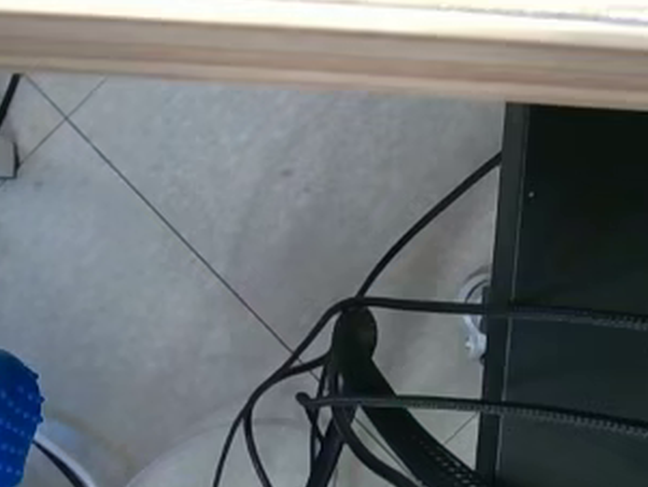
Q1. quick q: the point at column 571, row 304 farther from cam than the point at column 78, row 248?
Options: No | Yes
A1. No

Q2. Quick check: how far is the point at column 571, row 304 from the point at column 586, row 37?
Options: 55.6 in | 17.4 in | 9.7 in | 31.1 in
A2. 9.7 in

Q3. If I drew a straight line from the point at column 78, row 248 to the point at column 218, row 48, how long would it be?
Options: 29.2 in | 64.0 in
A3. 29.2 in

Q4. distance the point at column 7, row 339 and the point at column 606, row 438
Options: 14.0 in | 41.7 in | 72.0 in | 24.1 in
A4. 24.1 in

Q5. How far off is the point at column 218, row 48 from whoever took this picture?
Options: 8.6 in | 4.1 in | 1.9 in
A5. 1.9 in

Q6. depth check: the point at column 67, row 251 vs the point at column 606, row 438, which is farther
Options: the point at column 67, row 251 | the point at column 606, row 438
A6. the point at column 67, row 251

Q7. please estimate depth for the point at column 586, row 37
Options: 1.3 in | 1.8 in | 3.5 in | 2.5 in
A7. 1.8 in

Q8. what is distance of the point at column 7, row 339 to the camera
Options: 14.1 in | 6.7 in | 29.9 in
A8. 29.9 in

